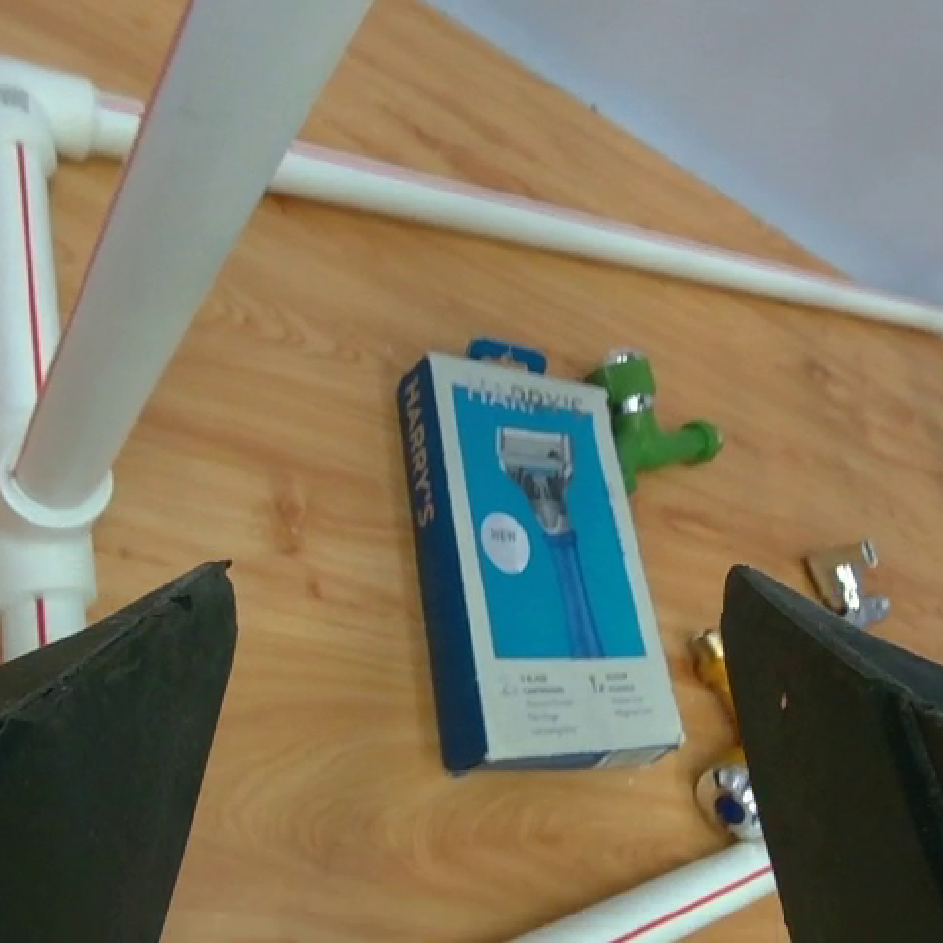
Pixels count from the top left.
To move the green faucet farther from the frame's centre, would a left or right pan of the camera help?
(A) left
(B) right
A
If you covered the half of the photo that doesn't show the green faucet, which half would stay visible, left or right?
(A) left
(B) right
B
